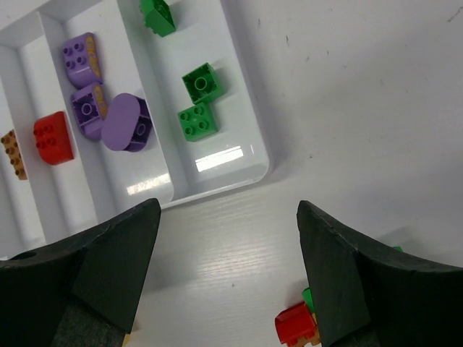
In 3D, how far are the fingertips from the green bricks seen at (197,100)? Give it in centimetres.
17cm
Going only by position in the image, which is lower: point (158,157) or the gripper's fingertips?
the gripper's fingertips
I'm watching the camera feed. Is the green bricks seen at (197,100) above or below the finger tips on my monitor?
above
